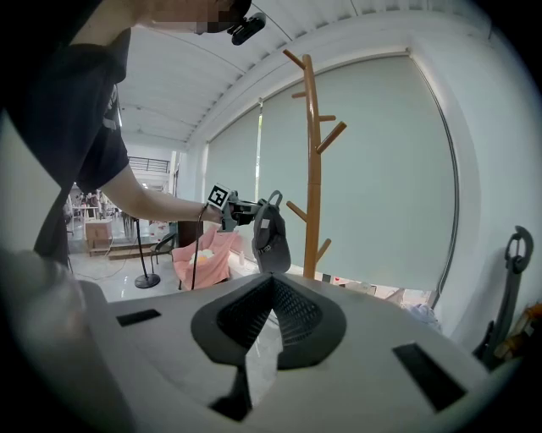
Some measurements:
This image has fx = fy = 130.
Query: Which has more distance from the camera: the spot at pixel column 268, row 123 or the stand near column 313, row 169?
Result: The spot at pixel column 268, row 123 lies farther out.
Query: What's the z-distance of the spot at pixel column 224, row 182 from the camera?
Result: Roughly 2.02 metres from the viewpoint.
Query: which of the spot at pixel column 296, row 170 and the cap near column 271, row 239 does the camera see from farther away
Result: Farther: the spot at pixel column 296, row 170
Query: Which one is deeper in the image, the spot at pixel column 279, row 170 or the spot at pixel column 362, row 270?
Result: The spot at pixel column 279, row 170 lies farther out.
